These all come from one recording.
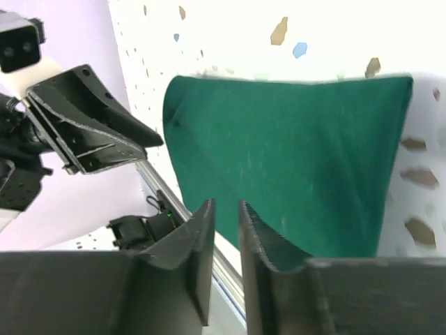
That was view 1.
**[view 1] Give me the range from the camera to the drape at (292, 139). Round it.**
0.17m

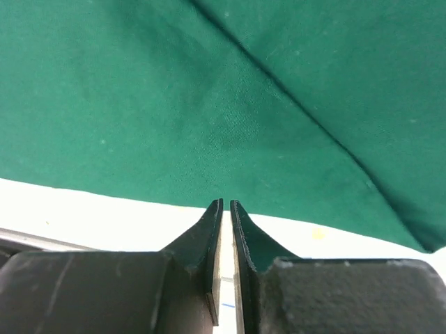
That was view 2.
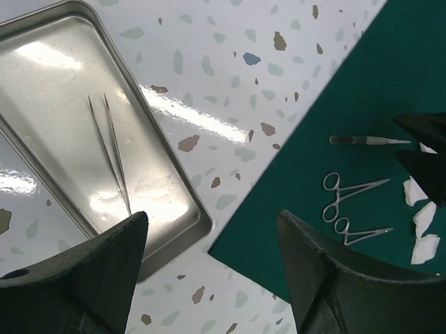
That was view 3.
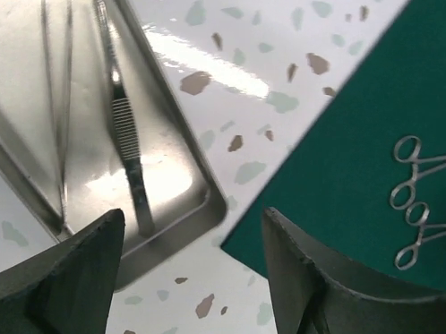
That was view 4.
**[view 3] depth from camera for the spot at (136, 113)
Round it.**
0.22m

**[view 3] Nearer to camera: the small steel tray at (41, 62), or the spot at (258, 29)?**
The small steel tray at (41, 62)

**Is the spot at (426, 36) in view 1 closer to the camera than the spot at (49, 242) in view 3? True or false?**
True

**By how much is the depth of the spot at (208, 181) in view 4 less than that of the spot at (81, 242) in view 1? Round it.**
0.30m

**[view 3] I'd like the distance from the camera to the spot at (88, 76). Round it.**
0.20m

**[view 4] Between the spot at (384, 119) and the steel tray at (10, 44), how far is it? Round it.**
0.26m

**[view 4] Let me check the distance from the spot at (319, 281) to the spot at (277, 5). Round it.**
0.19m

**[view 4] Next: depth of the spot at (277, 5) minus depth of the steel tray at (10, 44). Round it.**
0.05m

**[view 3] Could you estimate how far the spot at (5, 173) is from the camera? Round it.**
0.19m

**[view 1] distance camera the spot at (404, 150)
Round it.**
0.16m

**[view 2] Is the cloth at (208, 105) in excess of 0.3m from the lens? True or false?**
False

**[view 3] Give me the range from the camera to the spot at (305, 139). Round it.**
0.31m

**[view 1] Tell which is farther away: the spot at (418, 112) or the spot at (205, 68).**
The spot at (205, 68)

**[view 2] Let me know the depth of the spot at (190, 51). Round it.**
0.14m

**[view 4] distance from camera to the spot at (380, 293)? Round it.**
0.06m

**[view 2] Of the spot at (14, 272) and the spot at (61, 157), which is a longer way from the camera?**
The spot at (61, 157)

